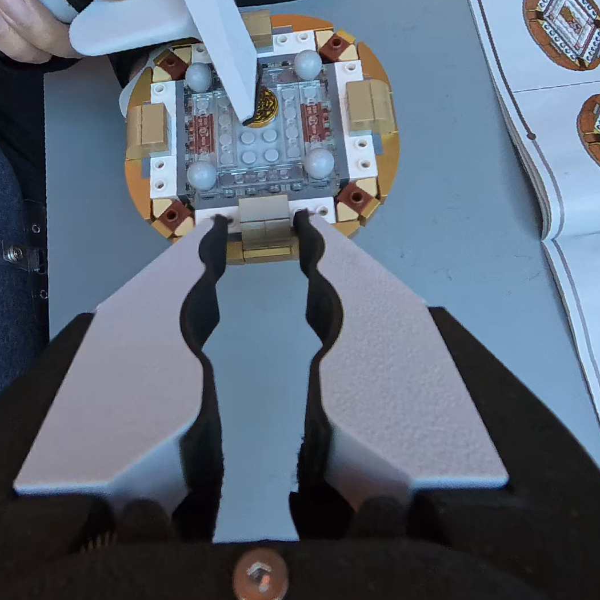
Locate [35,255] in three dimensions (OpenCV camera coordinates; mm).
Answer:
(-154, -27, 253)

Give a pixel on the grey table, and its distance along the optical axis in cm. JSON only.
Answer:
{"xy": [433, 7], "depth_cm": 28.4}

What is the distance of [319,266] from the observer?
109mm

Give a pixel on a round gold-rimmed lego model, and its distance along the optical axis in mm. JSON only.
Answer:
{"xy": [258, 125], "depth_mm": 159}

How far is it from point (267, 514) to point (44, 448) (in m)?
0.183

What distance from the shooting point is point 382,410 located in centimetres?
7.7

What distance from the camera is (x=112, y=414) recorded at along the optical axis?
0.073m

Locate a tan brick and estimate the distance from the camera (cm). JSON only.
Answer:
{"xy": [262, 214], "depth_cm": 14.4}

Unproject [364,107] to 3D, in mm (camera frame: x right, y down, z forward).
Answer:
(21, -66, 152)

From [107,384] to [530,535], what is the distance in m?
0.065

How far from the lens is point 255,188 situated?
15.6 cm

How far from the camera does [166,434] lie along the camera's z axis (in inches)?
2.79

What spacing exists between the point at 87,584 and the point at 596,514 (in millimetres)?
63

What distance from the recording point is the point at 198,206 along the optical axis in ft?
0.513

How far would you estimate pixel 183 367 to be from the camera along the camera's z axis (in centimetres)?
8.2

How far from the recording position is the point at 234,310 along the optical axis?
244mm
